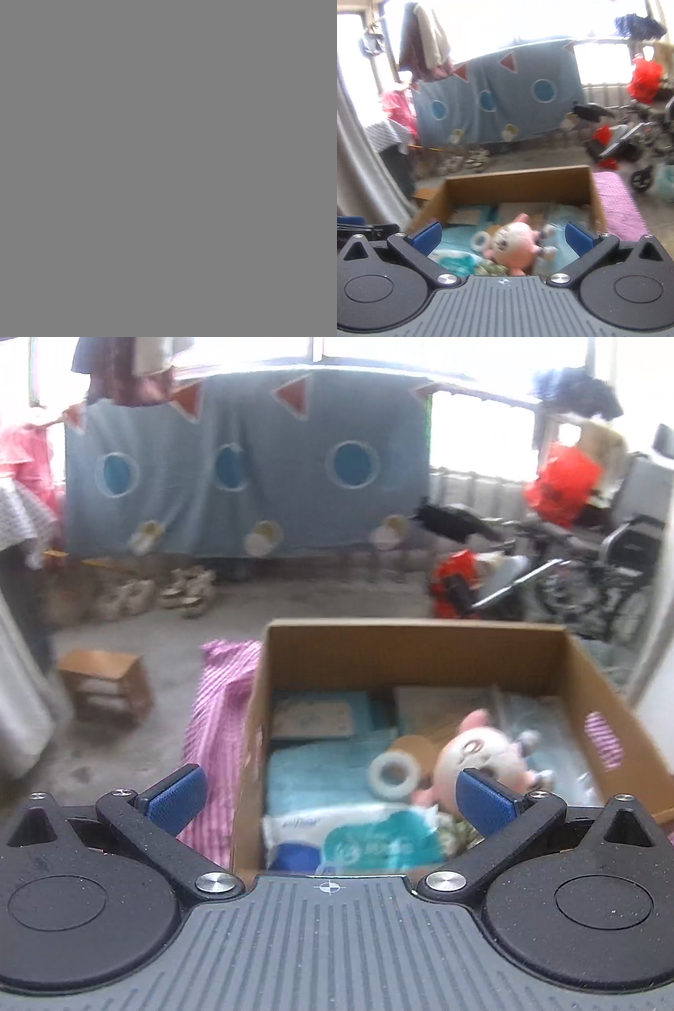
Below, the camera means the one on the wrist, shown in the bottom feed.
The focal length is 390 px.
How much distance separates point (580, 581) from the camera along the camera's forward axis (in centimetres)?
105.6

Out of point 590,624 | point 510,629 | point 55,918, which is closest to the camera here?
point 55,918

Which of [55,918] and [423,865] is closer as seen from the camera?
[55,918]

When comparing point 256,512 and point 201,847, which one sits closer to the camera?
point 201,847

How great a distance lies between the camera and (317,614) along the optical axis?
1.577m

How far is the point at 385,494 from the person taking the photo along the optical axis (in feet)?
5.139

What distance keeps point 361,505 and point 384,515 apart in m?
0.117

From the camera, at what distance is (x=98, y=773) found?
2.962 feet

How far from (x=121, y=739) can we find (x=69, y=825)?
43.53 inches

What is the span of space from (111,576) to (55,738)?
3.294 ft

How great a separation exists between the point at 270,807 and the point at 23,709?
938mm

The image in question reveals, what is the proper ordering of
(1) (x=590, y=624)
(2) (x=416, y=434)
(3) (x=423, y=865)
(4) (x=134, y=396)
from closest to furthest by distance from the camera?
(3) (x=423, y=865)
(4) (x=134, y=396)
(1) (x=590, y=624)
(2) (x=416, y=434)

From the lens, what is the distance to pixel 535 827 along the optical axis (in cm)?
7.6

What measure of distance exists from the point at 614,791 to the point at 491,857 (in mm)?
389

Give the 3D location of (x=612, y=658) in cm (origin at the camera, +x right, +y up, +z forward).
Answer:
(95.9, 6.1, 110.9)

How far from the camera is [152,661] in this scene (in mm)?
1305

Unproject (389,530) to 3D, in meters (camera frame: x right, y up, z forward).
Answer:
(0.238, 0.651, 1.671)

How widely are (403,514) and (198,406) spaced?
102.2 centimetres

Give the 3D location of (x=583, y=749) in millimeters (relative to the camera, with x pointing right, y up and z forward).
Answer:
(296, -89, 393)

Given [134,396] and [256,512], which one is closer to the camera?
[134,396]

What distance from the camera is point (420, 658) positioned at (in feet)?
1.438

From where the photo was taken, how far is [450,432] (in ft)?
4.684

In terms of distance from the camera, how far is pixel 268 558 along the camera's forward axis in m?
1.721
